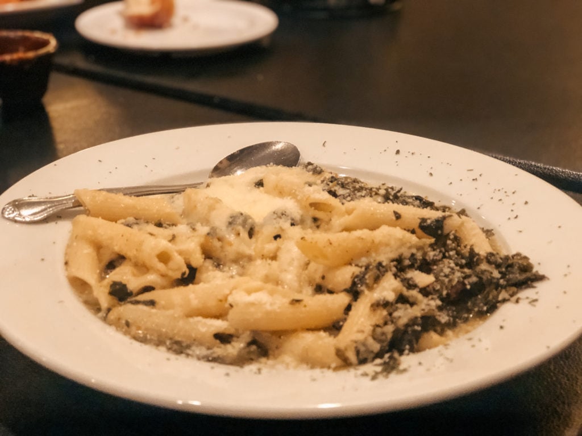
What size is the penne pasta located at (288, 268) along its longest edge?
[A] 0.124 metres
[B] 0.195 metres
Answer: [B] 0.195 metres
